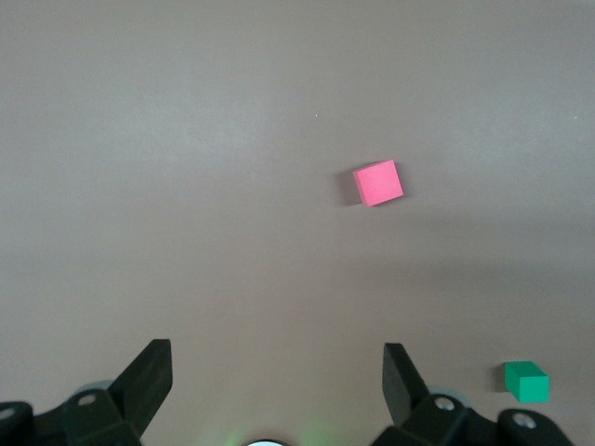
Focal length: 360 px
**If I'm looking through this camera, how far away is the surface at [469, 373]?**
Approximately 680 mm

**Let me know the depth of the surface at [380, 192].**
Approximately 570 mm

**What is the depth value of the surface at [575, 70]?**
Approximately 586 mm

**Of the surface at [157, 289] and the surface at [382, 177], which has the smaller depth?**
The surface at [382, 177]

